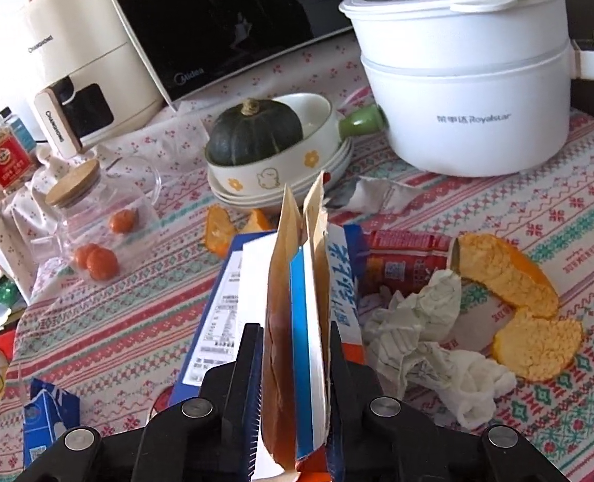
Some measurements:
### Of the point at x=16, y=467 and the point at x=348, y=39, which lies nearer to the camera?
the point at x=16, y=467

### From the camera's viewpoint, is the point at x=111, y=122 closer in than the point at x=199, y=291? Yes or no?
no

### Looking at this photo, is the point at x=428, y=375 or the point at x=127, y=201 farther from where the picture was taken?
the point at x=127, y=201

